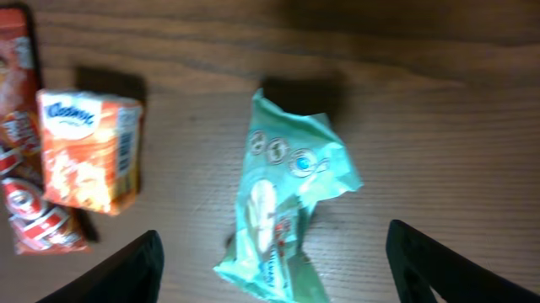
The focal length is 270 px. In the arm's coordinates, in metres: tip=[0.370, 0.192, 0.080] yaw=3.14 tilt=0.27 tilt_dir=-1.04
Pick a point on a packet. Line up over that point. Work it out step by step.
Packet: pixel (90, 120)
Going straight down, the gripper lands at: (280, 202)
Offset right in the picture: about -0.111 m
Offset up in the picture: about 0.039 m
Picture right, in the arm's axes = (cos(yaw), sin(yaw)) = (cos(3.14), sin(3.14)) = (-1.000, 0.002)
Picture up, in the arm's axes = (-sin(yaw), cos(yaw)) = (-0.002, -1.000)
Move = offset right * picture right + offset up * picture up = -0.111 * (-1.000, 0.002) + 0.039 * (-0.002, -1.000) = (0.111, -0.039) m
Goal = tip + move = (0.370, 0.192) + (0.111, -0.039) = (0.481, 0.153) m
Length of the move = sqrt(0.111^2 + (-0.039)^2) = 0.118 m
Lined up before moving (within 0.02 m)? 0.118 >= 0.02, so no
